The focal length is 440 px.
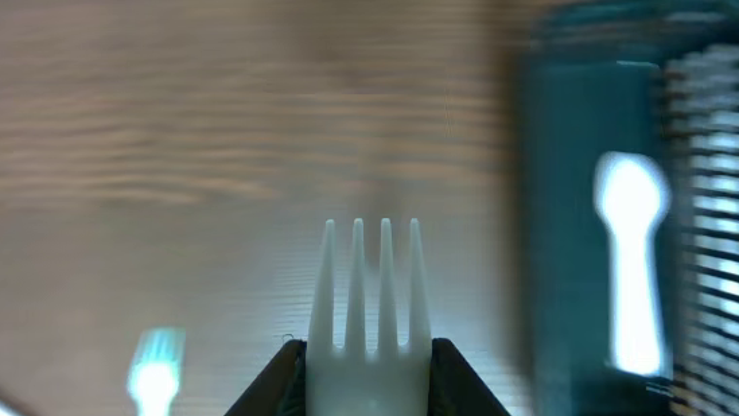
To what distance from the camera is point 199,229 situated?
0.312 meters

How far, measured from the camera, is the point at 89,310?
31.3 cm

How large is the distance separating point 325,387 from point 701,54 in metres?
0.296

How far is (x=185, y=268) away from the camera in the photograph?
0.313m

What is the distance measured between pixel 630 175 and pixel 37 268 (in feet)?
1.412

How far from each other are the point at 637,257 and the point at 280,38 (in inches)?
11.74

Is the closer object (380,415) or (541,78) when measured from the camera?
(380,415)

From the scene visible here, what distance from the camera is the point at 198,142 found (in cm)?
30.7

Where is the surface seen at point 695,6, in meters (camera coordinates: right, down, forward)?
(0.176, -0.109, 0.238)

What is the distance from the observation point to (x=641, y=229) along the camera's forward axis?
31.4 centimetres

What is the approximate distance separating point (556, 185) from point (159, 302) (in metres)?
0.298

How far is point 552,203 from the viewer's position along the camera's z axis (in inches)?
12.29

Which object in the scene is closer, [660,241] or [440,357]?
[440,357]

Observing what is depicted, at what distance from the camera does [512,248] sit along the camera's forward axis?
0.319 m

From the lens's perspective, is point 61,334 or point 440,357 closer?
point 440,357

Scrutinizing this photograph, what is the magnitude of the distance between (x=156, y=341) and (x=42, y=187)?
137 millimetres

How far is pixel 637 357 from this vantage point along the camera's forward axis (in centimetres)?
32.2

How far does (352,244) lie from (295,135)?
87mm

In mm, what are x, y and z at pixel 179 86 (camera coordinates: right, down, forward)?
(-134, -85, 304)

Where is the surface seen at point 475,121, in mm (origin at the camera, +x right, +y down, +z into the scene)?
(75, -61, 312)

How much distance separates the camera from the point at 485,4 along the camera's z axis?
1.006 ft
